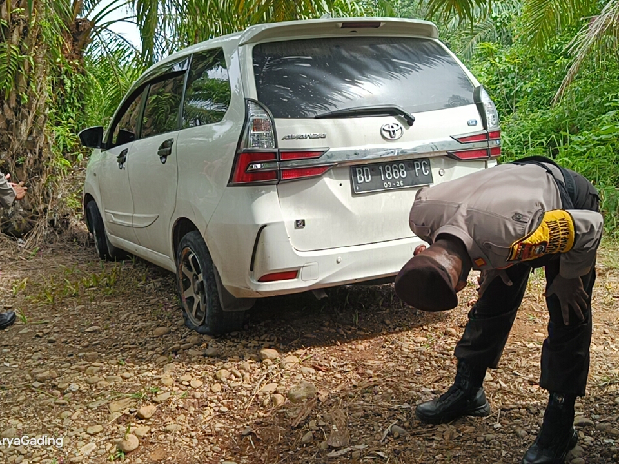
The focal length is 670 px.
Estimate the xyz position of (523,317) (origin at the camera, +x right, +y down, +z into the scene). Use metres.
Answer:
(1.36, 0.54, 4.30)

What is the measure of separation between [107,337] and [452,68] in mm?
2830

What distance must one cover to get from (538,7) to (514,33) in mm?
3210

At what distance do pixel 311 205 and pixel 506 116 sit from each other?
6339mm

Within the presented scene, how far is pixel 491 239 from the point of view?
2093mm

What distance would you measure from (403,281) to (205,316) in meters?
2.39

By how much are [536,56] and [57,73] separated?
6.07m

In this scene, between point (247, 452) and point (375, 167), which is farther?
point (375, 167)

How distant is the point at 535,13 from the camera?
7.05 m

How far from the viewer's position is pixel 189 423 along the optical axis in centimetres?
327

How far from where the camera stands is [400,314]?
4.39 metres

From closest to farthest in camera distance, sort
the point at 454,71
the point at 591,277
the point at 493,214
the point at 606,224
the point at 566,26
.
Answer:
the point at 493,214 < the point at 591,277 < the point at 454,71 < the point at 606,224 < the point at 566,26

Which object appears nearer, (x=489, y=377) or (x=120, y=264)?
(x=489, y=377)

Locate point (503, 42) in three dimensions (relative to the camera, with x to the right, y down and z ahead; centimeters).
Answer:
(528, -516, 1839)

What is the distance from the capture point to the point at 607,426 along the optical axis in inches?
115

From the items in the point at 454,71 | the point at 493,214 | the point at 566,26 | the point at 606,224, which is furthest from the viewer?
the point at 566,26

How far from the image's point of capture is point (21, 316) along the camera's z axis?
4921 millimetres

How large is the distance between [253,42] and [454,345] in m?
2.07

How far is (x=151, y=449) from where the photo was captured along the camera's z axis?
3.08m

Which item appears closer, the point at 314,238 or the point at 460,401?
the point at 460,401

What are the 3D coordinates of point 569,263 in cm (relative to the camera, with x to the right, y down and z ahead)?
(87, 11, 228)

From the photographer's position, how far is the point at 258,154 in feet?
11.5

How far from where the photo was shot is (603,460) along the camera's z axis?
2.68m
